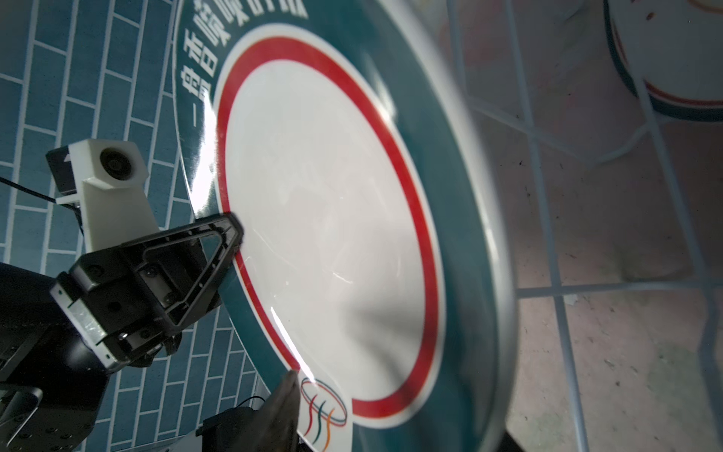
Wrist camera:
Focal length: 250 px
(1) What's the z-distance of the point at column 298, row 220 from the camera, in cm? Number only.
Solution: 11
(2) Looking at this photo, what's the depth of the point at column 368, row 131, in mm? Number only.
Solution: 64
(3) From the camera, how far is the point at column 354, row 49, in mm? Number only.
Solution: 57
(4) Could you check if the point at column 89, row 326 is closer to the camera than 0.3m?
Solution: yes
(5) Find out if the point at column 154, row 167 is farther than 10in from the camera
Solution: yes
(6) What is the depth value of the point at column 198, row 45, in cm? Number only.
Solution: 12
